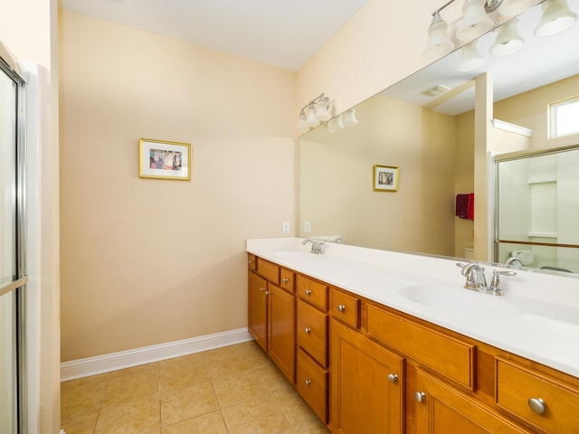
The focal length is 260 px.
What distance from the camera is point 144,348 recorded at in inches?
82.3

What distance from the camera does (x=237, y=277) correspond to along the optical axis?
243 centimetres

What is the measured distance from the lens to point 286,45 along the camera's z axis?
2.26 meters

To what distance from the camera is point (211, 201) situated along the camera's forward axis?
2314 millimetres

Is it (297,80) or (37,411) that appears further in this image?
(297,80)

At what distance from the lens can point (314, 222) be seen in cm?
246

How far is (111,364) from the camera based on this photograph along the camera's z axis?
78.1 inches

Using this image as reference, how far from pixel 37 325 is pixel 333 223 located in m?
1.87

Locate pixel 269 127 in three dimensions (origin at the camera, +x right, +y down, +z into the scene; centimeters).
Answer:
(-20, -87, 256)

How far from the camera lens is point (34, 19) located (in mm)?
1176

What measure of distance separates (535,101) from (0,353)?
2.34 meters

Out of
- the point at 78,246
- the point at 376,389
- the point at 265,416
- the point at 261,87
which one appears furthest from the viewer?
the point at 261,87

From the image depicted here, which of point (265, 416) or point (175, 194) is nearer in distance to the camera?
point (265, 416)

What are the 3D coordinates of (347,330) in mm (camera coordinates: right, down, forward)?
(261, 508, 1169)

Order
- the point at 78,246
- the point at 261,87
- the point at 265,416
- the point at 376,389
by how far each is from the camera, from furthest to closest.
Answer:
the point at 261,87
the point at 78,246
the point at 265,416
the point at 376,389

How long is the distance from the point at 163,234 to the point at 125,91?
115cm

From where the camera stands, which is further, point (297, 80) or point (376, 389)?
point (297, 80)

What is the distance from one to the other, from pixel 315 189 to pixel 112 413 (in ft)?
6.96

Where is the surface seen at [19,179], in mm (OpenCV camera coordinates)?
(-1178, -164, 1139)

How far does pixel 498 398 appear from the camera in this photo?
66 cm

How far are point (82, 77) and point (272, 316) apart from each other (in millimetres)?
2228

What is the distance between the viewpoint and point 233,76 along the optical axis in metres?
2.41

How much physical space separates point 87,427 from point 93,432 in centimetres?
7
